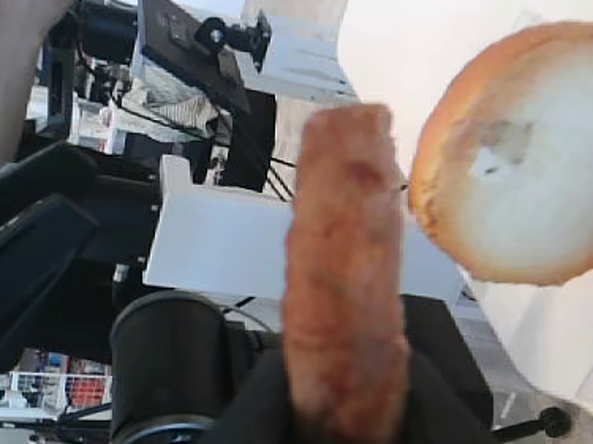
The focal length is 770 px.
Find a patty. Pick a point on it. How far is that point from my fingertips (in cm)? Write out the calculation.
Where the fingertips would meet: at (341, 402), depth ≈ 12.2 cm
Patty: at (343, 299), depth ≈ 9.6 cm
Forward = object depth - fingertip depth = 9.6 - 12.2 = -2.6 cm
Right of the fingertips ≈ 0.0 cm
Down from the fingertips ≈ -1.8 cm
Total distance = √(forward² + right² + down²) = √((-2.6)² + 0.0² + (-1.8)²) = 3.2 cm
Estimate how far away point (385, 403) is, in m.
0.095
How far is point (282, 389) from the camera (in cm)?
10.2
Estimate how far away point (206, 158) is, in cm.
269.9
